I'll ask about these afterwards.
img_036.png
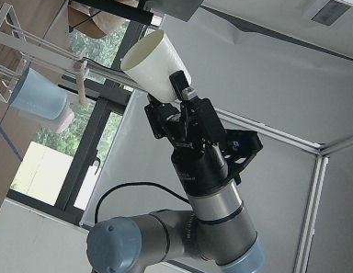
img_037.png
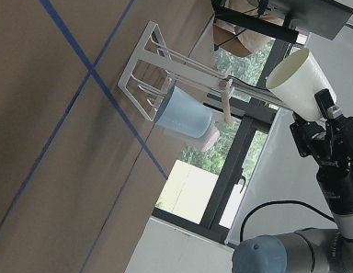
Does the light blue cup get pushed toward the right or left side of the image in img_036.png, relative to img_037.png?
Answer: left
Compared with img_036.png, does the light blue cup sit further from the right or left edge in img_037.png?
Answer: left
